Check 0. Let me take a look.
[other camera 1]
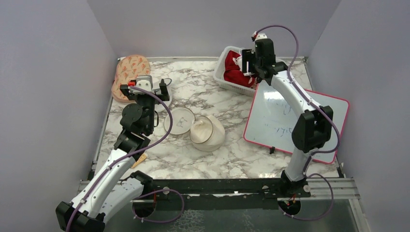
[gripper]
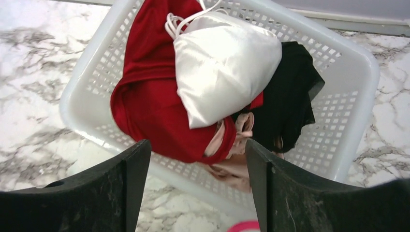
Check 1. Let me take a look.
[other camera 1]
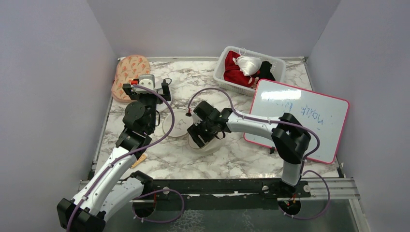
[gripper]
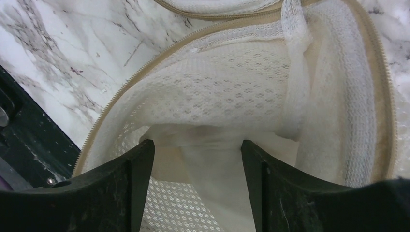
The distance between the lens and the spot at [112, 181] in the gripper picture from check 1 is 3.3 inches.
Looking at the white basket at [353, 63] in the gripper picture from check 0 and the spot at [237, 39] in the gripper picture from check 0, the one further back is the white basket at [353, 63] in the gripper picture from check 0.
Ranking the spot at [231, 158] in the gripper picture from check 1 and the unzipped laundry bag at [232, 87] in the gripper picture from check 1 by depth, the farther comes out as the spot at [231, 158] in the gripper picture from check 1.
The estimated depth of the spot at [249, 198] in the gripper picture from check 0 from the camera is 10.7 inches.
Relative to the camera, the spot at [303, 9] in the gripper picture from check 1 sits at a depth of 5.0 inches.
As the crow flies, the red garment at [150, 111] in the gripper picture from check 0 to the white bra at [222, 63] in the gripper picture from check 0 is 3.8 inches.
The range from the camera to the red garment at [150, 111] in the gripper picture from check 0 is 9.4 inches.
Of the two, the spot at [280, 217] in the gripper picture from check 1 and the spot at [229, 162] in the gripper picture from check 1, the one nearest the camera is the spot at [280, 217] in the gripper picture from check 1.
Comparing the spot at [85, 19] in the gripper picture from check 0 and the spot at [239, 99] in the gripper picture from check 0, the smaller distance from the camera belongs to the spot at [239, 99] in the gripper picture from check 0.
